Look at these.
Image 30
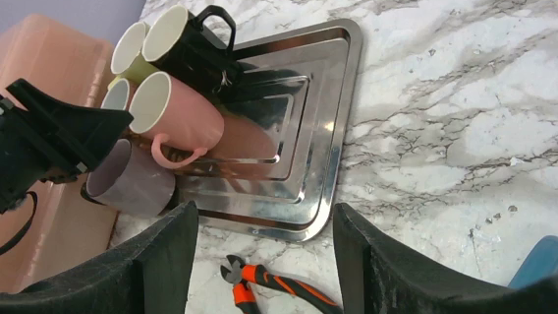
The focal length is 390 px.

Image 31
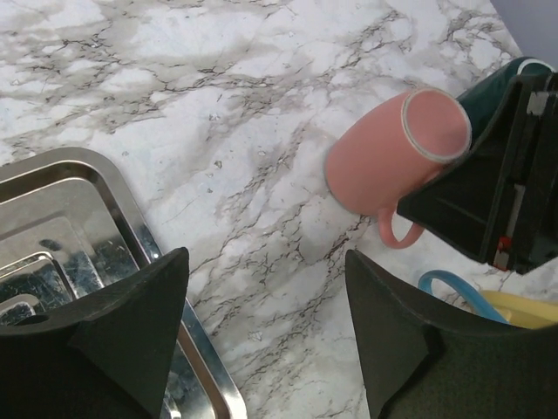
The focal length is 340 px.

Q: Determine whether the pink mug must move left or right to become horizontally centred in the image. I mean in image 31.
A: left
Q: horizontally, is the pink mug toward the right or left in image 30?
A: left
